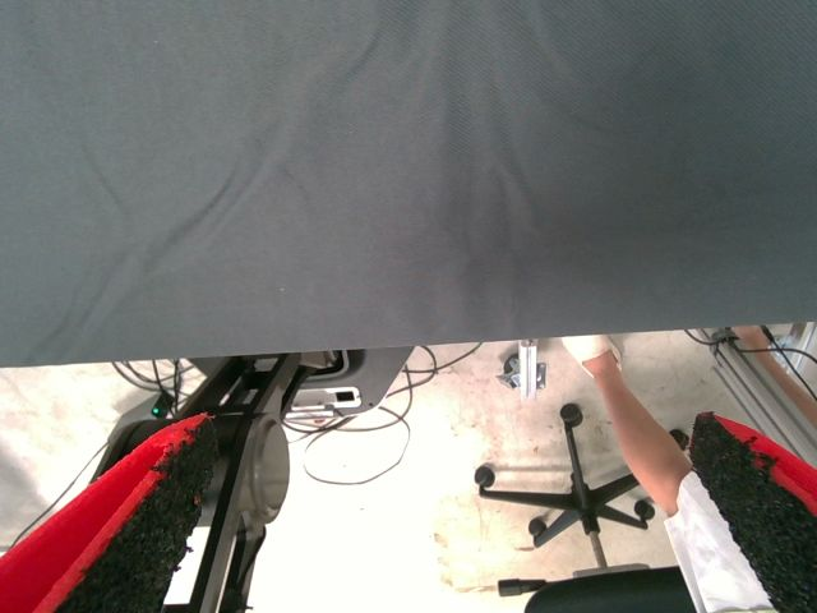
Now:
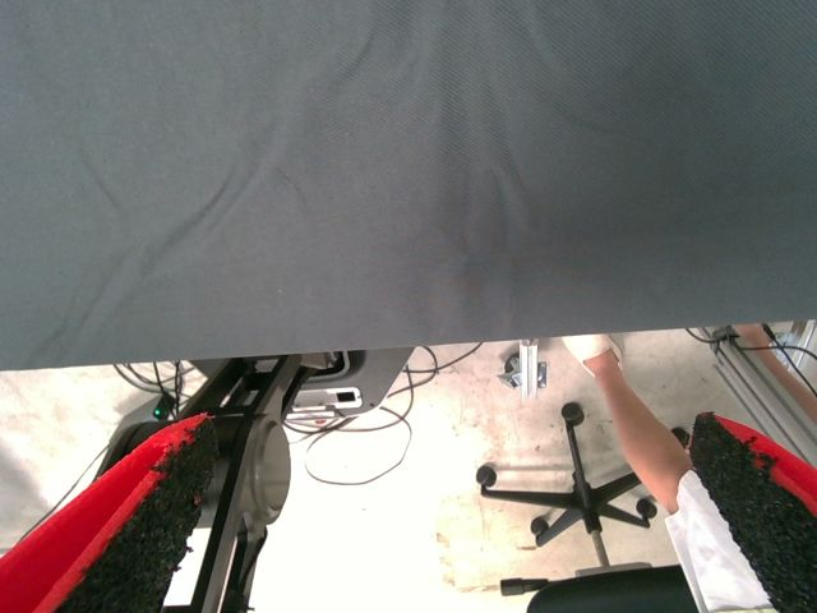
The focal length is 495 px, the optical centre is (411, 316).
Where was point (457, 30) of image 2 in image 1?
[462, 29]
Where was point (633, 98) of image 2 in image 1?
[637, 99]
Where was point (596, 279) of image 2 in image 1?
[599, 279]
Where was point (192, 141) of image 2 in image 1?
[195, 138]
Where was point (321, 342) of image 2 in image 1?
[322, 341]
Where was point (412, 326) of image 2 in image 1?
[414, 325]
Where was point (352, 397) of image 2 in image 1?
[352, 397]
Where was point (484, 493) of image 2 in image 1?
[482, 494]
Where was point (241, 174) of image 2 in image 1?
[245, 172]
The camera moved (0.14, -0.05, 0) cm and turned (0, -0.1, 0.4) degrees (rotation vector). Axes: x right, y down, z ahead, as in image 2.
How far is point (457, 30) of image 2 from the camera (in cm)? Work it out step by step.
Same point in image 1: (462, 29)
Lens distortion: small
Without the rotation = (462, 29) rotated by (0, 0.1, -0.4) degrees = (461, 29)
Disparity in x = 461 - 457 = 4 px, too small to triangulate
Depth by eye ≈ 16.7 cm
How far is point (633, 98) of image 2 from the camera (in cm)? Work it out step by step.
Same point in image 1: (637, 99)
Lens distortion: small
Without the rotation = (637, 99) rotated by (0, 0.1, -0.4) degrees = (637, 97)
Disparity in x = 637 - 633 = 4 px, too small to triangulate
Depth by eye ≈ 17.9 cm
